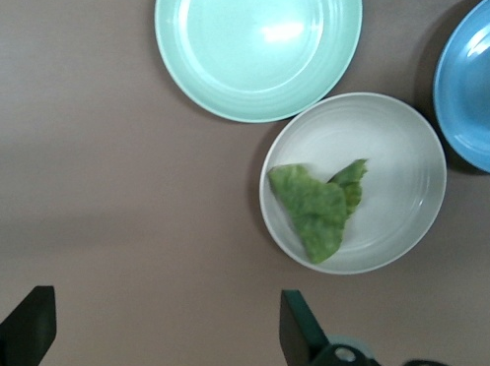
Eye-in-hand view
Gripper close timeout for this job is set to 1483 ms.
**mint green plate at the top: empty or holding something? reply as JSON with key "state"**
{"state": "empty"}

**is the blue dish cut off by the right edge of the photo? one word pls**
Yes

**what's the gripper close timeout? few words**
1483 ms

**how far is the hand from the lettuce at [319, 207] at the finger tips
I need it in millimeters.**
271 mm

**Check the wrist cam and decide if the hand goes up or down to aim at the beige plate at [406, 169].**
up

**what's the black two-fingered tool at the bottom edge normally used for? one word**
Gripping

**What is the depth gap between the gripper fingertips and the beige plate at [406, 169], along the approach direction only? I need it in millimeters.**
254 mm

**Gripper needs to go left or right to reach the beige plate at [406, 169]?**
right

